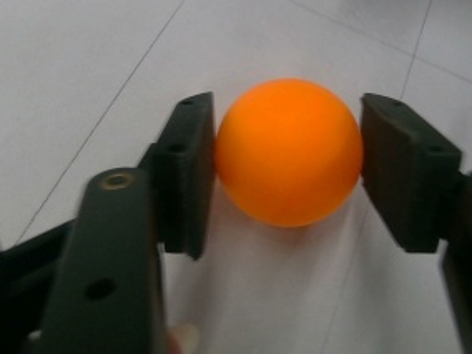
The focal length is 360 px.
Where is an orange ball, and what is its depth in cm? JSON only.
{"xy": [290, 138], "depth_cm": 8.7}
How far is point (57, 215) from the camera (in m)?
0.106
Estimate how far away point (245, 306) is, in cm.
10.5
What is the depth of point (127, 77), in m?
0.125
